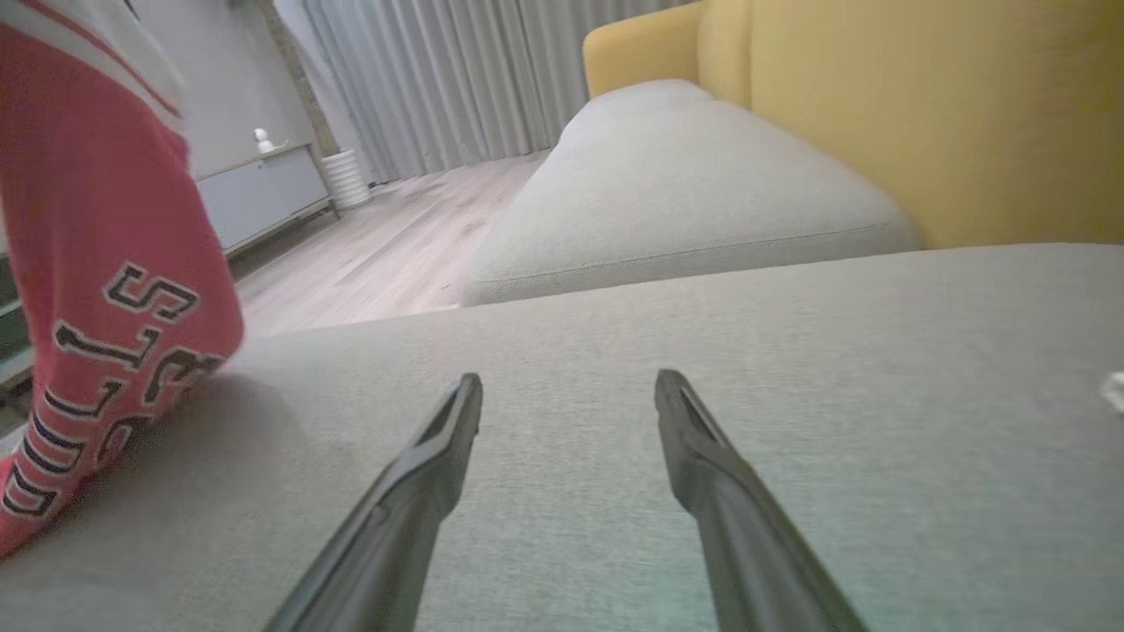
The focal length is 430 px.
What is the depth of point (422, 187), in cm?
315.2
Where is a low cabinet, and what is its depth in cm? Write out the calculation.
Location: (255, 193)
Endpoints: (252, 162), (279, 228)
Apparent size = √((279 - 252)² + (228 - 162)²) = 71 px
Physical size ≈ 35.4 cm
Distance from the camera = focal length × physical size / apparent size = 430 × 35.4 / 71 = 214.4 cm
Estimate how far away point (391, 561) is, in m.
0.06
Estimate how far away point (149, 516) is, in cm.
23.0
